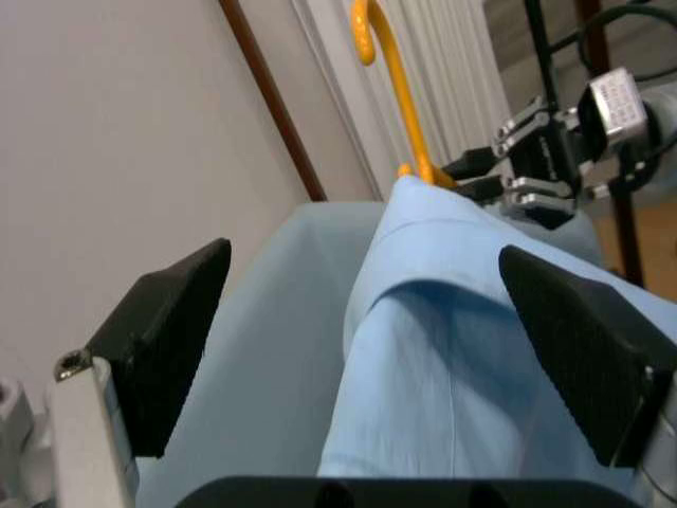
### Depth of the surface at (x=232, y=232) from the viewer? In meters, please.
0.850 m

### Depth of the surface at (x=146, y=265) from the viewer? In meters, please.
0.674 m

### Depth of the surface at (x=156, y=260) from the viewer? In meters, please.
0.690 m

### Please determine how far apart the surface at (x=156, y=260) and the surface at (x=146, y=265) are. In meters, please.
0.020 m

